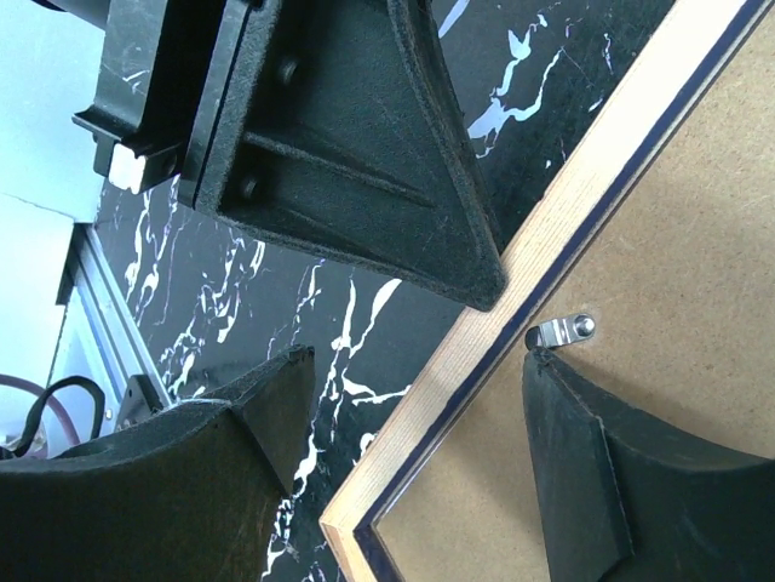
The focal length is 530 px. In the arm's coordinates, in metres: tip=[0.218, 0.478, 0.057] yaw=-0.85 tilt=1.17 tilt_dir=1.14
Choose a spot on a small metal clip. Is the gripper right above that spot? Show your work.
Small metal clip: at (567, 330)
Spot straight below the gripper: (456, 358)
Error right in the image ≈ 0.034 m
Error up in the image ≈ 0.006 m
Image right, in the arm's axes = (cos(yaw), sin(yaw)) = (cos(-0.85), sin(-0.85)) = (0.660, -0.751)
Image up, in the arm's axes = (-sin(yaw), cos(yaw)) = (0.751, 0.660)
Move = error right · image right + error up · image up = 0.034 · (0.660, -0.751) + 0.006 · (0.751, 0.660) = (0.027, -0.022) m
Target = tip + move = (0.218, 0.478) + (0.027, -0.022) = (0.245, 0.456) m
Distance to move = √(0.027² + (-0.022)²) = 0.035 m
Lined up (within 0.02 m)? 0.035 ≥ 0.02, so no
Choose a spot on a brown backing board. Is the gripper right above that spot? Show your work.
Brown backing board: at (759, 279)
Spot straight below the gripper: (456, 358)
Error right in the image ≈ 0.082 m
Error up in the image ≈ 0.016 m
Image right, in the arm's axes = (cos(yaw), sin(yaw)) = (cos(-0.85), sin(-0.85)) = (0.660, -0.751)
Image up, in the arm's axes = (-sin(yaw), cos(yaw)) = (0.751, 0.660)
Move = error right · image right + error up · image up = 0.082 · (0.660, -0.751) + 0.016 · (0.751, 0.660) = (0.066, -0.051) m
Target = tip + move = (0.218, 0.478) + (0.066, -0.051) = (0.284, 0.427) m
Distance to move = √(0.066² + (-0.051)²) = 0.083 m
Lined up (within 0.02 m)? 0.083 ≥ 0.02, so no
